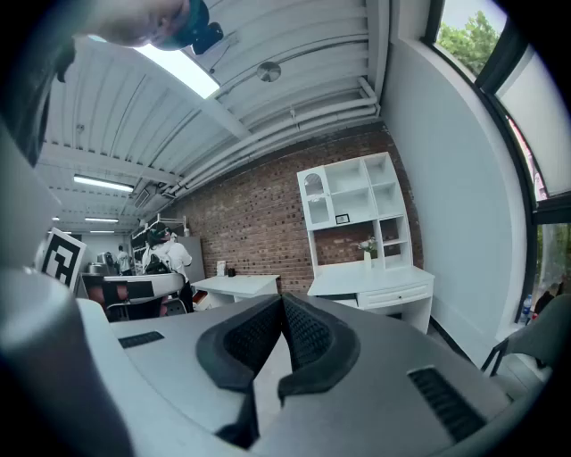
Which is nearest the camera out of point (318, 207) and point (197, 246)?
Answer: point (318, 207)
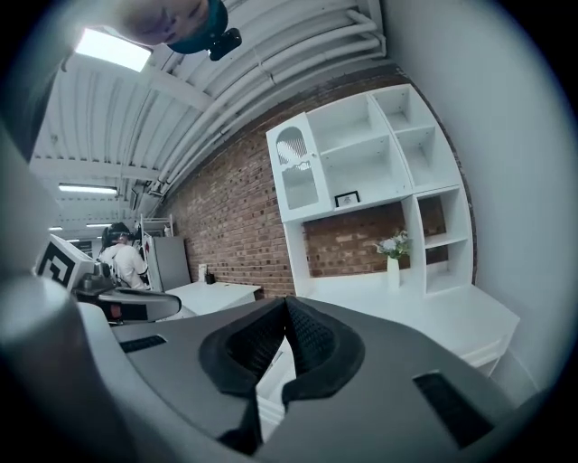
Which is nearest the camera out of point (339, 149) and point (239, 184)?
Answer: point (339, 149)
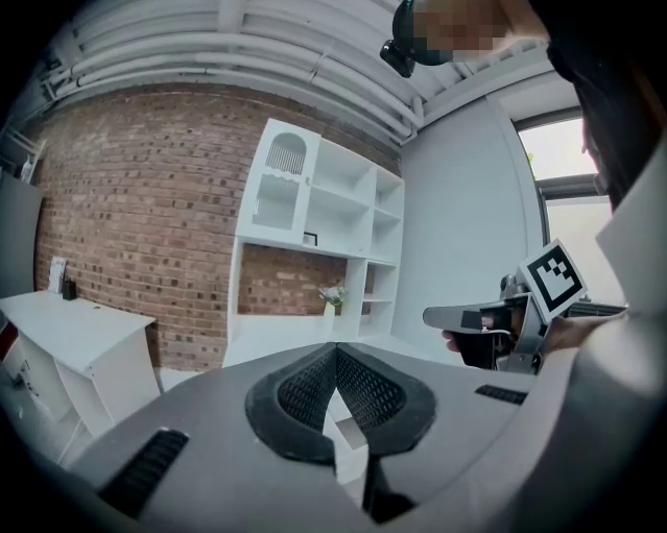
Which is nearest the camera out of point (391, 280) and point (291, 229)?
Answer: point (291, 229)
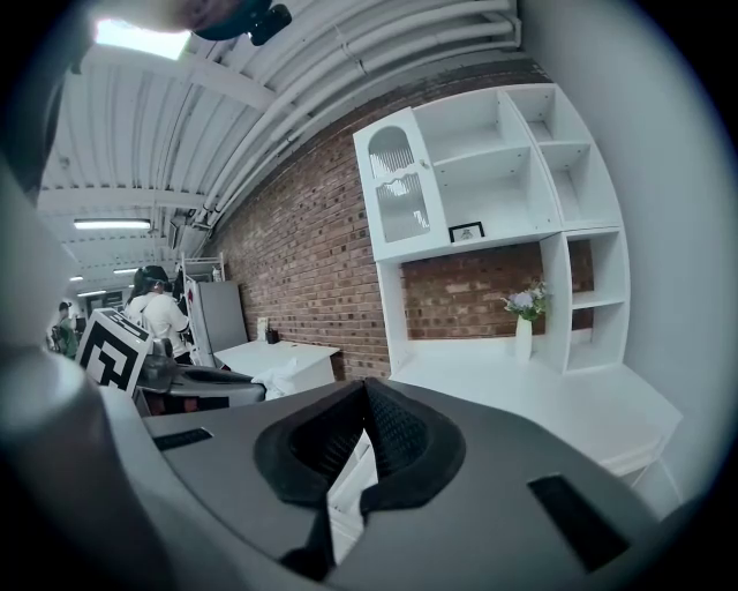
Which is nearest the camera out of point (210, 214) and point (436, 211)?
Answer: point (436, 211)
